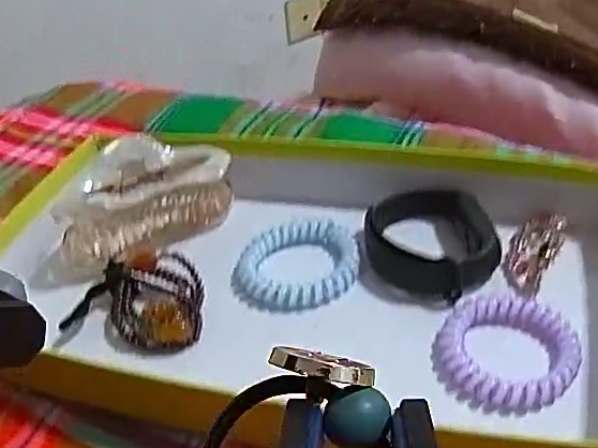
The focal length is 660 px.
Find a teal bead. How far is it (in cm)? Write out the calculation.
Location: (357, 418)
Endpoints: (324, 418), (389, 418)
Span in the image = 389 - 324 = 65 px
Physical span ≈ 1.2 cm
Depth = focal length × physical span / span in the image = 660 × 1.2 / 65 = 12.2 cm
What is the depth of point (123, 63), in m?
1.06
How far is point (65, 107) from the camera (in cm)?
45.1
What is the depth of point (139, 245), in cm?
29.8
